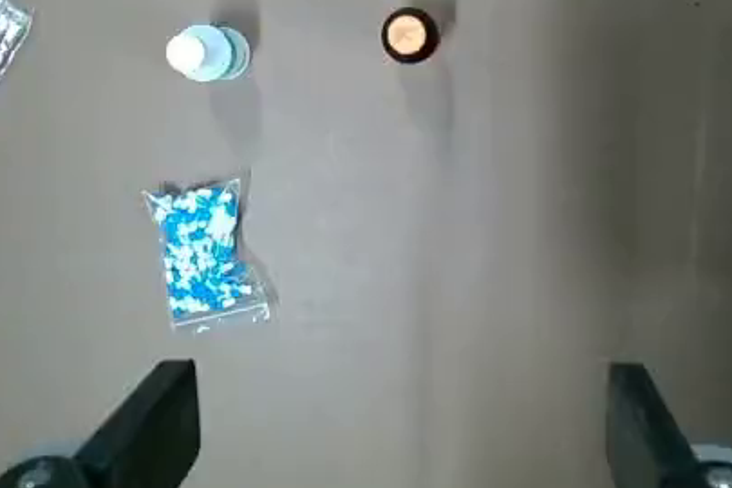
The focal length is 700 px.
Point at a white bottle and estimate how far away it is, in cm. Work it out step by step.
Location: (206, 55)
Edge pixels: (208, 26), (208, 80)
Apparent size = 80 - 26 = 54 px
True size ≈ 4.3 cm
Distance = focal length * true size / apparent size = 700 * 4.3 / 54 = 55.7 cm
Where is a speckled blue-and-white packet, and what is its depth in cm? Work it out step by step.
Location: (214, 286)
Edge pixels: (194, 189), (222, 318)
Apparent size = sqrt((222 - 194)^2 + (318 - 189)^2) = 132 px
True size ≈ 12.5 cm
Distance = focal length * true size / apparent size = 700 * 12.5 / 132 = 66.3 cm
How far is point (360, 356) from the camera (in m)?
0.666
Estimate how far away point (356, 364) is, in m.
0.667
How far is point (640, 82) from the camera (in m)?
0.631
